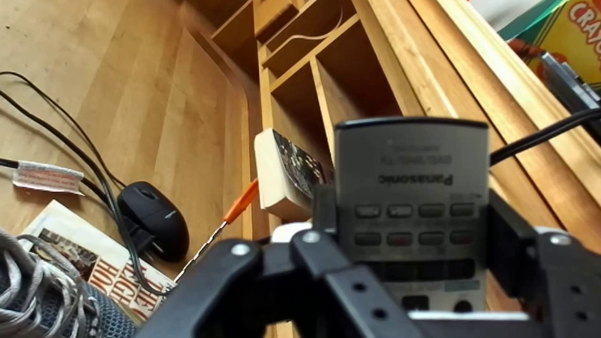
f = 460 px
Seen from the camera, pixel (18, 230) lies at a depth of 17 in.
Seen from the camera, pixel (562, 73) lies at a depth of 11 in.
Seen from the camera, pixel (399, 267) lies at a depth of 6 in.
